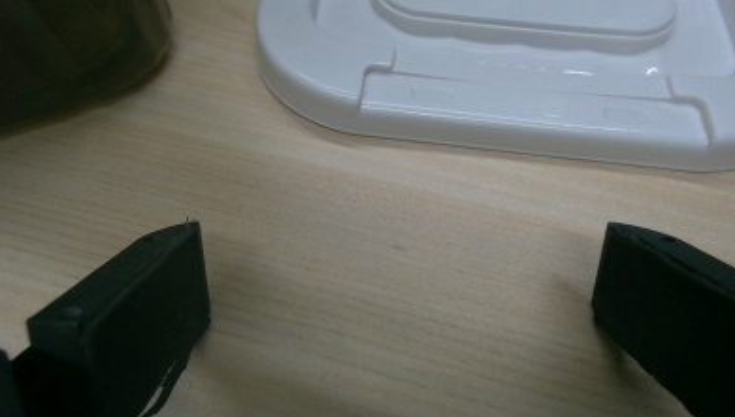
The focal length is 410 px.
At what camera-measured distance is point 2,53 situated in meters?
0.099

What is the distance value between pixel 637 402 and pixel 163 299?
0.099m

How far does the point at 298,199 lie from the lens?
0.366 feet

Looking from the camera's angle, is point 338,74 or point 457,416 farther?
point 338,74

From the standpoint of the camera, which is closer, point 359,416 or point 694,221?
point 359,416

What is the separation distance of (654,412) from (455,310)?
0.046 meters

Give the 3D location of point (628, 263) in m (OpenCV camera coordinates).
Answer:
(0.048, 0.010, 0.075)

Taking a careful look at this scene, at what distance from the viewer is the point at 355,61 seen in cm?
11.9

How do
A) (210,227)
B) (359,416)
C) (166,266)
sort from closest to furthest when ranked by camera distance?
(166,266) < (359,416) < (210,227)

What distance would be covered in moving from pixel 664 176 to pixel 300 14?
0.385 feet

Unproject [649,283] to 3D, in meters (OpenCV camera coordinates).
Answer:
(0.048, 0.013, 0.070)

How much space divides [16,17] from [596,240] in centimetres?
15.2

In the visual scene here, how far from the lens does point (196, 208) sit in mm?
110

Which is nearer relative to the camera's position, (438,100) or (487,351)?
(487,351)

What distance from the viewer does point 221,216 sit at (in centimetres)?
10.9

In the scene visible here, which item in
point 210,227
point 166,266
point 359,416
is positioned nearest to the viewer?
point 166,266

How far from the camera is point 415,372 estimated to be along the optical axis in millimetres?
91

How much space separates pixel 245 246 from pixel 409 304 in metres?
0.044

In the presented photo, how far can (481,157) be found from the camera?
0.388 ft

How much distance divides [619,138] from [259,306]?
4.08 inches

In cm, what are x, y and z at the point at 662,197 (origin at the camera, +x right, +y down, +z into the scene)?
(8.1, -0.3, 11.3)

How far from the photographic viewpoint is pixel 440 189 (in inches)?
4.46

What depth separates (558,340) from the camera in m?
0.095
